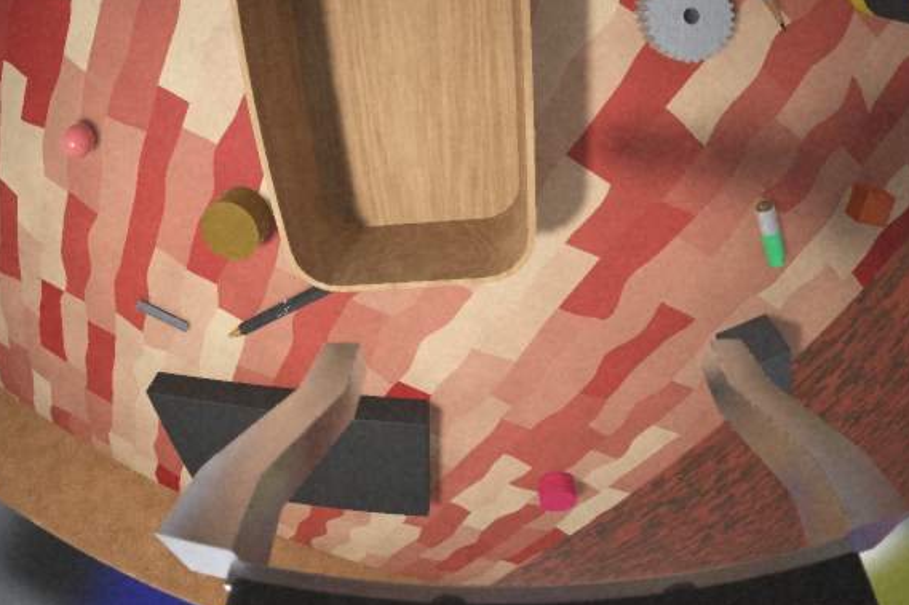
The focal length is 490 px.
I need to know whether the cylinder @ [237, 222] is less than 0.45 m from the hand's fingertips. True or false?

true

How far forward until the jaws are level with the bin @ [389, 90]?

Around 0.188 m to go.

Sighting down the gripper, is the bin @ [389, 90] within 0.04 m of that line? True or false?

false

